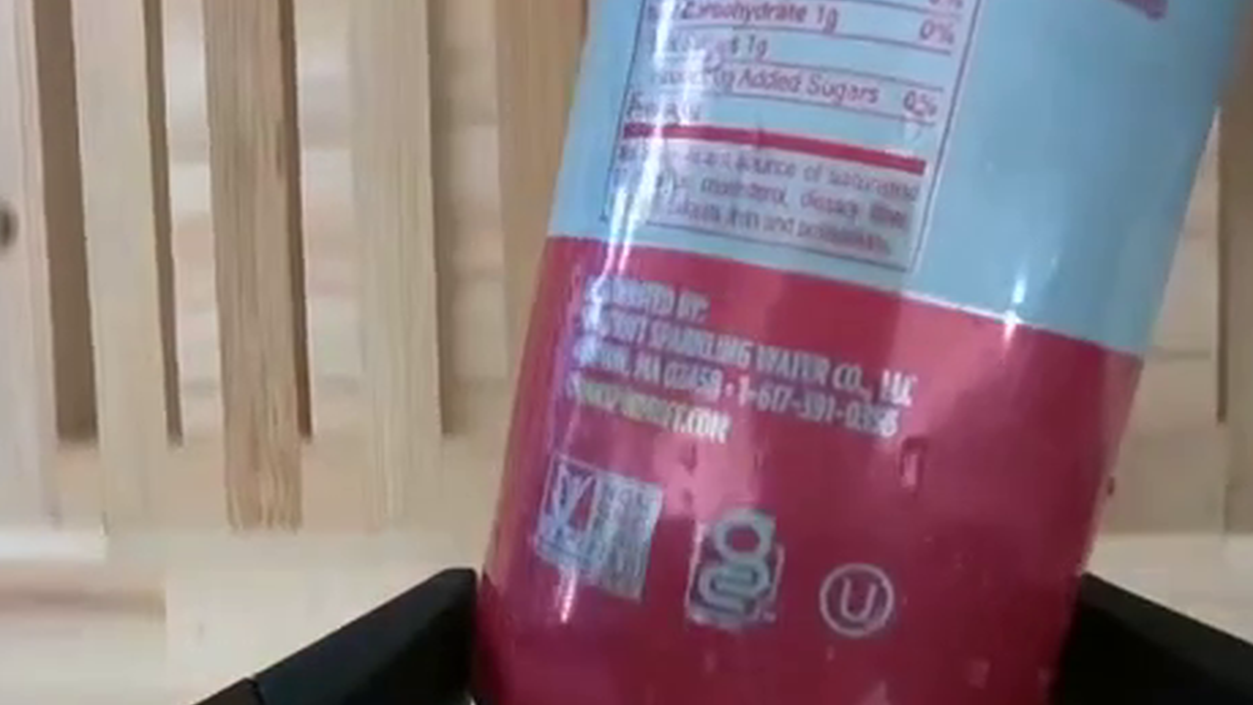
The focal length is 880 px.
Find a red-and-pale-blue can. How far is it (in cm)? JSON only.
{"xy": [840, 420], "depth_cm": 7.5}
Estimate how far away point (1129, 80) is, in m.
0.074
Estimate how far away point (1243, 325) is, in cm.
11.8
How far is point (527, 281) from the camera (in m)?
0.139
